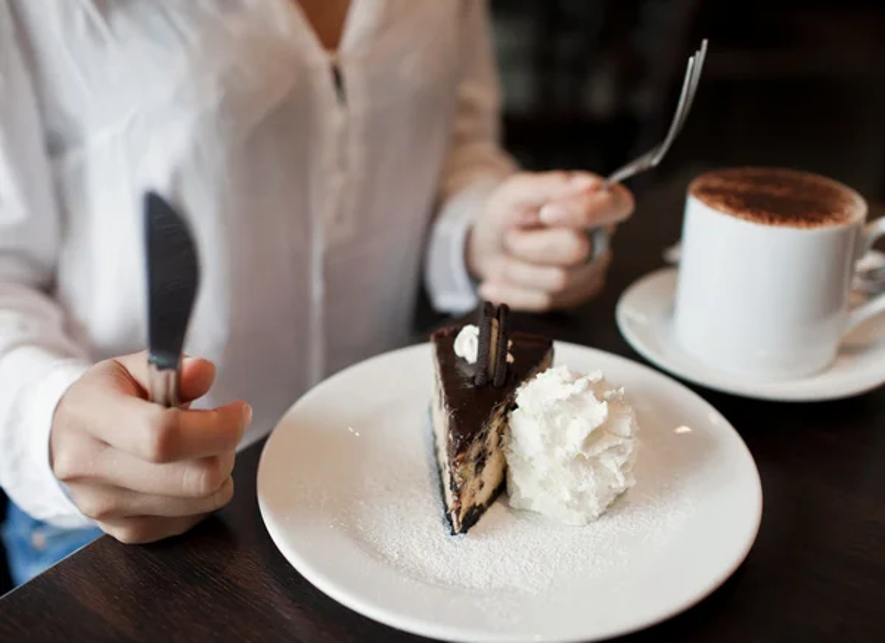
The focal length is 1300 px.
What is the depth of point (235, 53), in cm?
76.2
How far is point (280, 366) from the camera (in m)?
0.867
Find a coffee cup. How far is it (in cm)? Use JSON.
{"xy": [770, 272], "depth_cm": 67.9}
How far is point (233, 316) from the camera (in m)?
0.821
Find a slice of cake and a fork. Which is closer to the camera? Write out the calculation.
Slice of cake: at (478, 407), depth: about 62.2 cm
Fork: at (655, 151), depth: about 73.5 cm
Comparison: 62.2 < 73.5
Closer to the camera: slice of cake
